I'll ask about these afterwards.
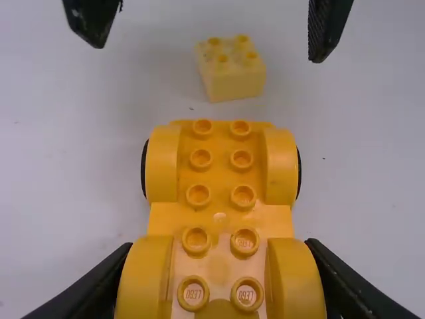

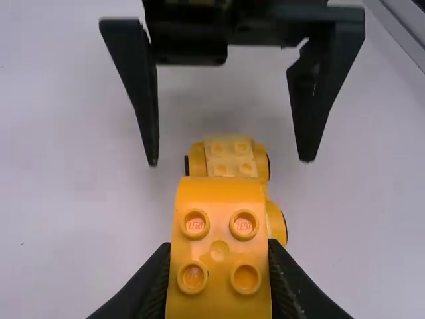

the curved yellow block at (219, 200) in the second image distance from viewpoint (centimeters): 8.9
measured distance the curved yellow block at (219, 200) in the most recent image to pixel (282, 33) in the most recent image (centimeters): 11.3
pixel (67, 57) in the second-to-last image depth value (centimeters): 17.1
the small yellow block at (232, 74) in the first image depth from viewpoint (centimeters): 13.7
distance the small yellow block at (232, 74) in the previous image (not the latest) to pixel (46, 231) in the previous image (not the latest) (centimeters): 11.3
